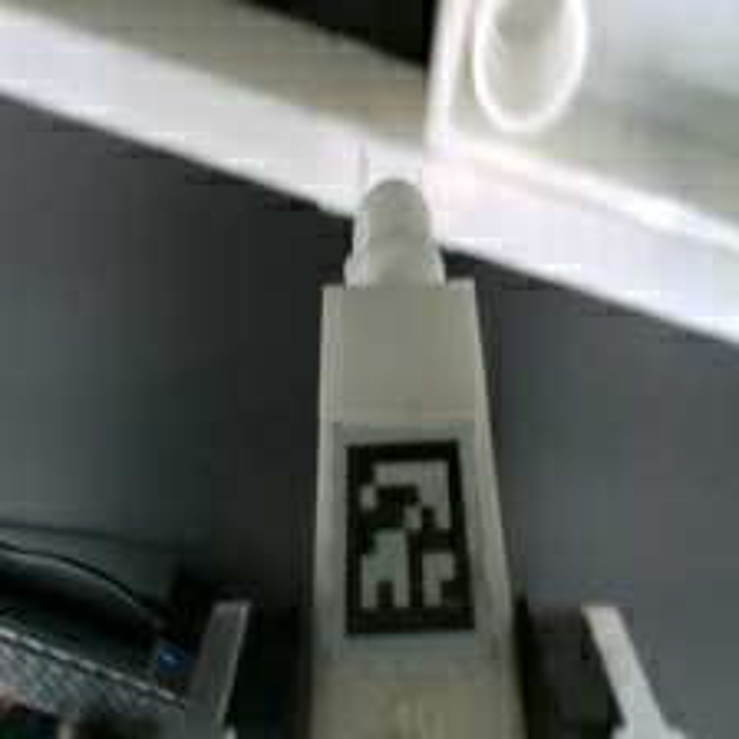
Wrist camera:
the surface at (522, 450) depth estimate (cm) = 27.8
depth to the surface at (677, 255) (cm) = 17.9
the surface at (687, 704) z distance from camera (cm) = 37.8
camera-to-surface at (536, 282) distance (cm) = 22.8
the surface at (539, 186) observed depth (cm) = 17.6
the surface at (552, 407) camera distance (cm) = 26.1
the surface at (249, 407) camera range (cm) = 29.3
